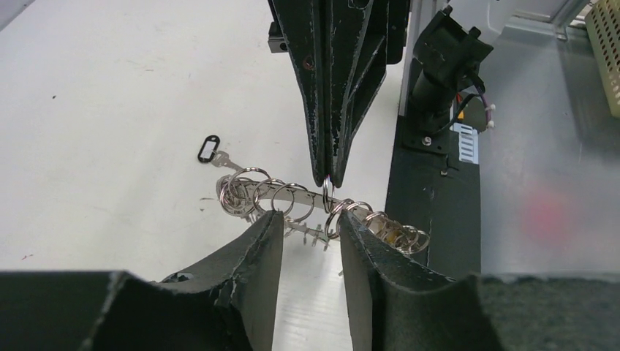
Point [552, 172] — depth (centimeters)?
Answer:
46.4 centimeters.
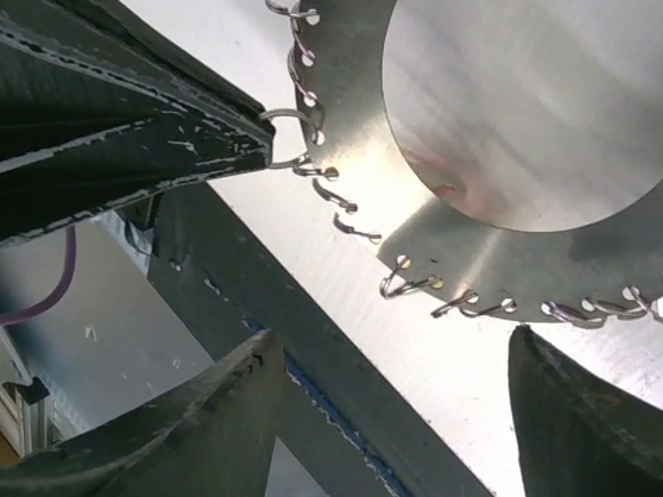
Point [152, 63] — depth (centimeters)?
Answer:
13.8 centimeters.
